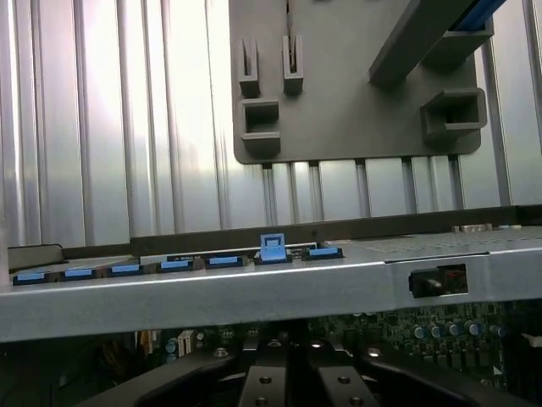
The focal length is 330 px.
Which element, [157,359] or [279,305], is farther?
[157,359]

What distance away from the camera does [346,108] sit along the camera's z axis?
285 millimetres

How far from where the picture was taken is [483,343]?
0.25m

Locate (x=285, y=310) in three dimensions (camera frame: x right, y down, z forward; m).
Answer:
(0.005, 0.035, 0.113)

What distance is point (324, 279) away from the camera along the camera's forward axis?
0.11 m

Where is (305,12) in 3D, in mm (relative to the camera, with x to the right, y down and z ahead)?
(31, -171, 289)

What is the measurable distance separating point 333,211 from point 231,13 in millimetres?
194

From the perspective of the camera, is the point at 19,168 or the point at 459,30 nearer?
the point at 459,30

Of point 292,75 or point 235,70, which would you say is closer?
point 292,75

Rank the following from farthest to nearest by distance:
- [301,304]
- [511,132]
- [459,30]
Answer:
1. [511,132]
2. [459,30]
3. [301,304]

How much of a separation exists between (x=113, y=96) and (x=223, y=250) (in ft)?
0.56

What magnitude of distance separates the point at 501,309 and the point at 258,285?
0.774 feet

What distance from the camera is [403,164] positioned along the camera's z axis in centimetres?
28.5

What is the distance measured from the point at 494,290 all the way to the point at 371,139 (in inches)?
7.56

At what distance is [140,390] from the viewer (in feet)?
0.26

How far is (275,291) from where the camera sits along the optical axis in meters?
0.11

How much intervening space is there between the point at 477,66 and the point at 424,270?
0.26 m

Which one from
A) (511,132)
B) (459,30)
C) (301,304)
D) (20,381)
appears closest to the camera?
(301,304)

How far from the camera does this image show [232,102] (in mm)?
291

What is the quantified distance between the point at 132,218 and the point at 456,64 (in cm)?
30.8

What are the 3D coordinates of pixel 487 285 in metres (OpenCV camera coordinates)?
(0.074, 0.026, 0.112)

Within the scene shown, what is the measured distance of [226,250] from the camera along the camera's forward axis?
0.872 feet

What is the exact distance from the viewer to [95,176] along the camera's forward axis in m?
0.29
